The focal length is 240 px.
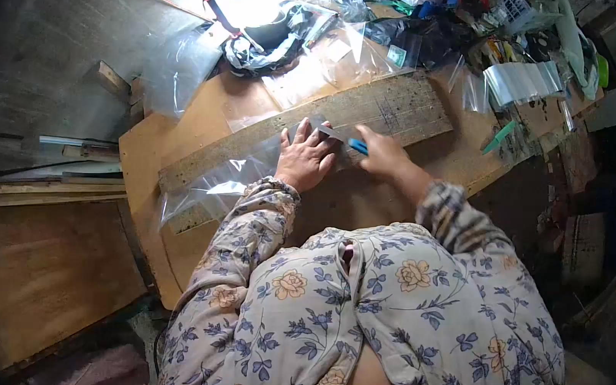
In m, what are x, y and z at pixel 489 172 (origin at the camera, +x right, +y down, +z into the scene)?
(0.454, -0.050, 0.460)

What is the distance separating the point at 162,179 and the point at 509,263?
68.5 cm

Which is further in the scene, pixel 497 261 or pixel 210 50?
pixel 210 50

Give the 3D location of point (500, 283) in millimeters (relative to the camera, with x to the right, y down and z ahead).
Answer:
(217, 103, 184)

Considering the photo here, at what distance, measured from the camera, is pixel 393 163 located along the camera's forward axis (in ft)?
1.222

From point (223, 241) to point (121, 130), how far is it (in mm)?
978

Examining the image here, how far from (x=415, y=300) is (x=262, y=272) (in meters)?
0.167

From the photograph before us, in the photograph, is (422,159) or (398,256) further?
(422,159)

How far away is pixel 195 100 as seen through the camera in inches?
20.62

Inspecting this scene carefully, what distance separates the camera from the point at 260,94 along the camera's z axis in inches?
20.62

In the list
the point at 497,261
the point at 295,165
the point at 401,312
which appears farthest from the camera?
the point at 295,165

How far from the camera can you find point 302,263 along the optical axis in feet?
0.789

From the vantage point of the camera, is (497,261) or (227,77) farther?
(227,77)

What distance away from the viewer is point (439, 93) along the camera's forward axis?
0.494 m

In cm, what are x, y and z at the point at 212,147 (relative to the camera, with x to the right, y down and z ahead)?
(-21.2, -9.9, 48.9)

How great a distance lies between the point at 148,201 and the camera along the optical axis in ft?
1.686

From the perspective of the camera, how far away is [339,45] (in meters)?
0.508

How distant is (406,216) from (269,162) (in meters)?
0.304

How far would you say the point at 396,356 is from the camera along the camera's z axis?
0.143 meters

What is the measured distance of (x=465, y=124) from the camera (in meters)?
0.476

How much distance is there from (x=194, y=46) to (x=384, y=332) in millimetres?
707

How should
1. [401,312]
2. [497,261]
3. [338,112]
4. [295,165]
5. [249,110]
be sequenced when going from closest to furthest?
1. [401,312]
2. [497,261]
3. [295,165]
4. [338,112]
5. [249,110]

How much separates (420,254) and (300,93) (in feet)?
1.413
